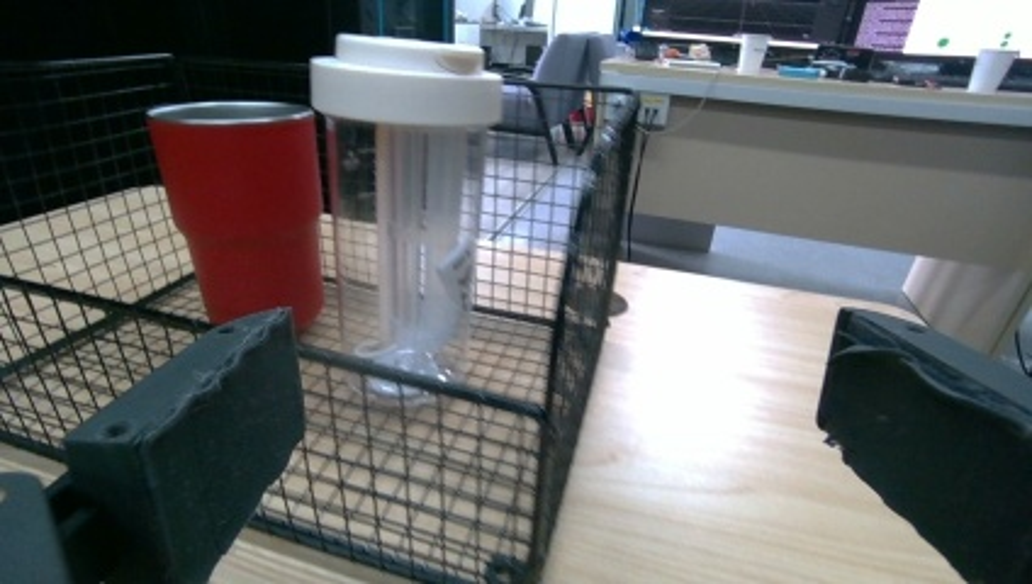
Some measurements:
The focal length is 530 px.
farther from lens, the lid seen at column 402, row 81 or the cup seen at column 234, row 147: cup
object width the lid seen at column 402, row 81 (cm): 3.4
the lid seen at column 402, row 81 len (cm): 8.0
